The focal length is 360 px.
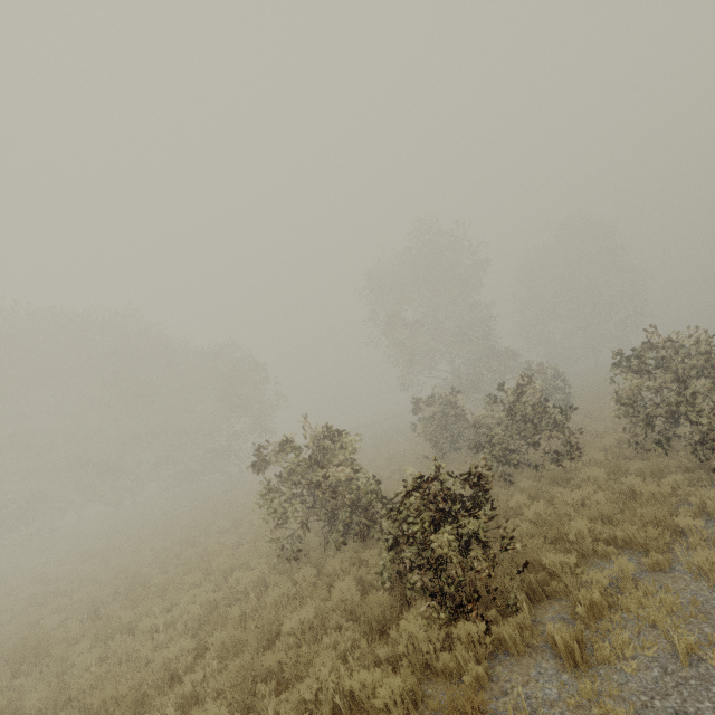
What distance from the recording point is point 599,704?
3.89 meters

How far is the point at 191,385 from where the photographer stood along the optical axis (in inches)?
1219

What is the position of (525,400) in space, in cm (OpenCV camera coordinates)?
(511, 131, 1088)

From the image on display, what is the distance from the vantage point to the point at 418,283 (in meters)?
31.7

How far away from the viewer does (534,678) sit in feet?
14.5

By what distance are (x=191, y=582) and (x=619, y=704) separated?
10.3 metres

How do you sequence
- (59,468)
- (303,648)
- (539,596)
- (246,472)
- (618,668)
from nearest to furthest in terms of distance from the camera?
(618,668), (303,648), (539,596), (59,468), (246,472)

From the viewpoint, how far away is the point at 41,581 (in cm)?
1354

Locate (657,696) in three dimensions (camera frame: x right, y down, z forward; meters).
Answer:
(3.20, 3.61, 3.81)

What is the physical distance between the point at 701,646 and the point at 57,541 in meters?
32.3

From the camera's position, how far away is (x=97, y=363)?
1094 inches

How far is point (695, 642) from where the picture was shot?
4.31m

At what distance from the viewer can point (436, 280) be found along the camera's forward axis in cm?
3048

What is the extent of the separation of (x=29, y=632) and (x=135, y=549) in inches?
270

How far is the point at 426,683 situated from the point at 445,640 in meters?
0.77

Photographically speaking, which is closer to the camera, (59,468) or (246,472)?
(59,468)

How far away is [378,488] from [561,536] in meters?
4.02

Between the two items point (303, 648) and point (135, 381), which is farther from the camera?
point (135, 381)

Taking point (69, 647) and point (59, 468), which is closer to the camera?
point (69, 647)

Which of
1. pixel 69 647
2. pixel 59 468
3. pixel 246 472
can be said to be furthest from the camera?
pixel 246 472

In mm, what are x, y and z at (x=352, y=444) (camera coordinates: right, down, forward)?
(-136, 2341, 9664)
